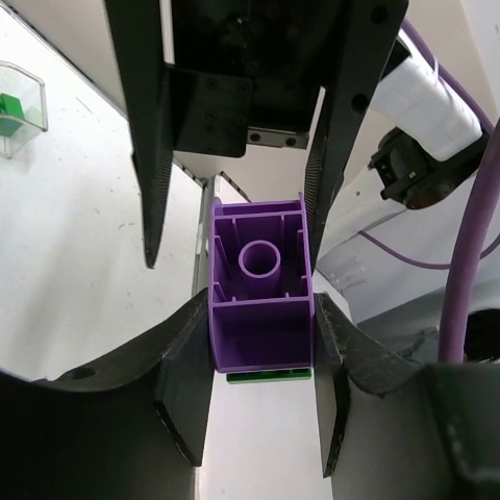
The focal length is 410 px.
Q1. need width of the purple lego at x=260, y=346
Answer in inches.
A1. About 1.3 in

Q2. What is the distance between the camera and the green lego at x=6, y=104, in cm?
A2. About 44.9 cm

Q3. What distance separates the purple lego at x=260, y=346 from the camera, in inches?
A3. About 5.2 in

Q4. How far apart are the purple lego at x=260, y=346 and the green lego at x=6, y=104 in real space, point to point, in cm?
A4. About 47.6 cm

